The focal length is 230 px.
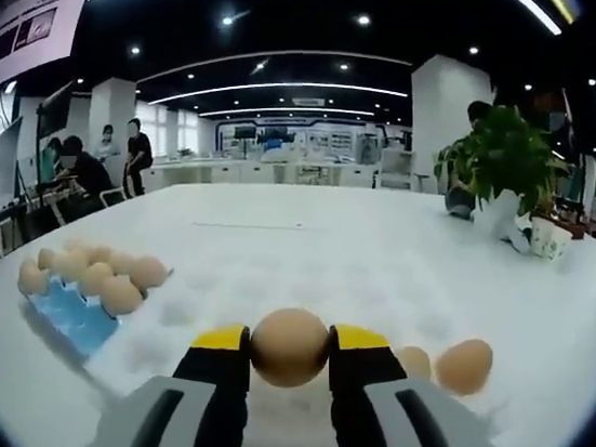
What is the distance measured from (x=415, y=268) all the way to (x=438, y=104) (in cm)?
339.1

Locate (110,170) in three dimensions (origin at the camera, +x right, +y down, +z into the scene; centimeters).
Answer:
(-309.6, -87.6, 277.4)

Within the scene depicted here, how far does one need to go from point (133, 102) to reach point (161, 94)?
4.740 feet

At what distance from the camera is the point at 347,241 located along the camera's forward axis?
0.405m

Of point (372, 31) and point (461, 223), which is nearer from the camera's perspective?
point (461, 223)

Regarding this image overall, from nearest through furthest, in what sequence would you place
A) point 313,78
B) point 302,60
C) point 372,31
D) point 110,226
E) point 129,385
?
point 129,385
point 110,226
point 372,31
point 302,60
point 313,78

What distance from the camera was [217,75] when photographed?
3956 mm

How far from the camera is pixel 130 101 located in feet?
10.070

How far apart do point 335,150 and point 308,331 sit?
5.465 meters

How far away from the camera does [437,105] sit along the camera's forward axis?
2.547 m

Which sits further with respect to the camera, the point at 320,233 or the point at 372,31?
the point at 372,31

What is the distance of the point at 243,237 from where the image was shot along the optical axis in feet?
1.354

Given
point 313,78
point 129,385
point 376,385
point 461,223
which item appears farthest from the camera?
point 313,78

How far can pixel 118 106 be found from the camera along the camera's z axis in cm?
278.8

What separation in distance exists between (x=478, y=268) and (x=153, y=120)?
21.366 ft

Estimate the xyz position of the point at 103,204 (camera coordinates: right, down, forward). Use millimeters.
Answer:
(-1693, -165, 1451)

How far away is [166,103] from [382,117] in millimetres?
5582

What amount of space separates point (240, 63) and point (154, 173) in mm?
2733

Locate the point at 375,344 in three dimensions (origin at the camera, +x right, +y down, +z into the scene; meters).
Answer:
(0.033, 0.051, 0.083)

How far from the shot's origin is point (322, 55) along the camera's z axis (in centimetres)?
329.5

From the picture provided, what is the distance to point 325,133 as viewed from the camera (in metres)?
5.134

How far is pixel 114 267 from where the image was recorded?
0.574 ft

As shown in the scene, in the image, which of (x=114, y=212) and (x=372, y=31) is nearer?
(x=114, y=212)
